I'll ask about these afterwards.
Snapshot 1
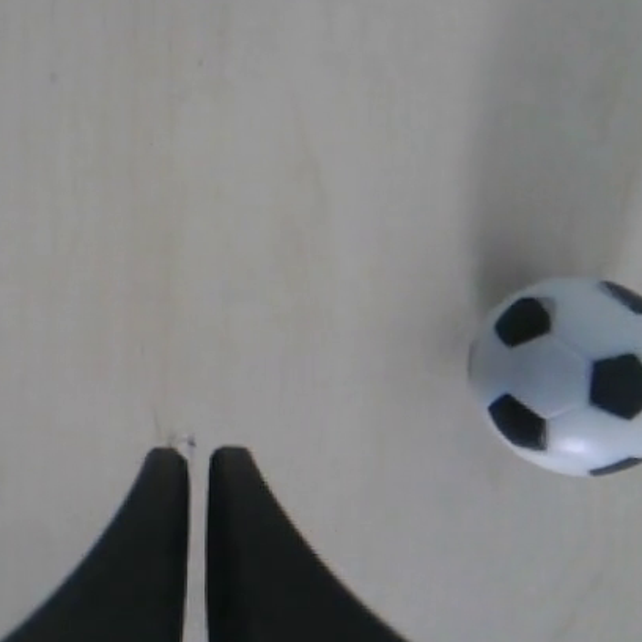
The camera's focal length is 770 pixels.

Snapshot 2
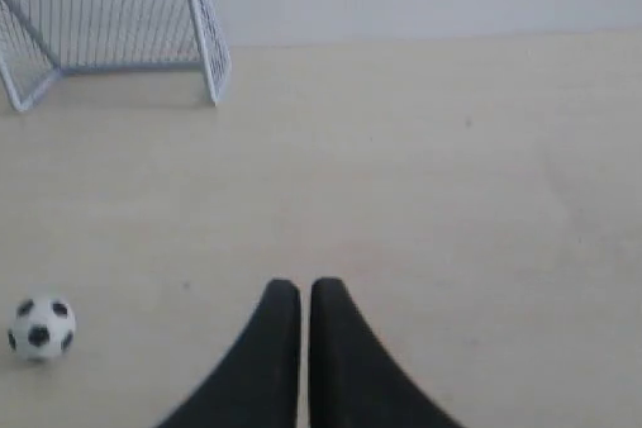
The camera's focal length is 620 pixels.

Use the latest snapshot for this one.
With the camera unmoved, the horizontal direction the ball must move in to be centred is right.
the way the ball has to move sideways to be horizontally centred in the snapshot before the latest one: left.
